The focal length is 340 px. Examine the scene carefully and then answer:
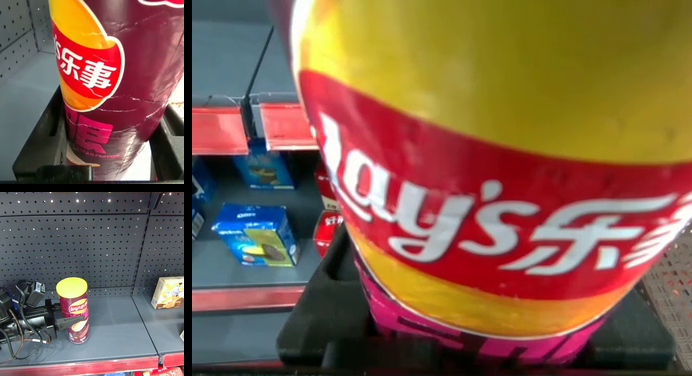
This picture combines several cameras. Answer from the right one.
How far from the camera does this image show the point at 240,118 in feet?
0.762

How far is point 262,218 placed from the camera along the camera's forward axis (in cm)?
38.5

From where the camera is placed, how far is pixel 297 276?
435 mm

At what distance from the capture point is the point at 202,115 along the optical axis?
23.1 cm

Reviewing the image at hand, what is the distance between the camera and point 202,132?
0.238 m

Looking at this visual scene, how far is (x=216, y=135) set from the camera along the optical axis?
23.9 centimetres

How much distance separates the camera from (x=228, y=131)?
0.781ft
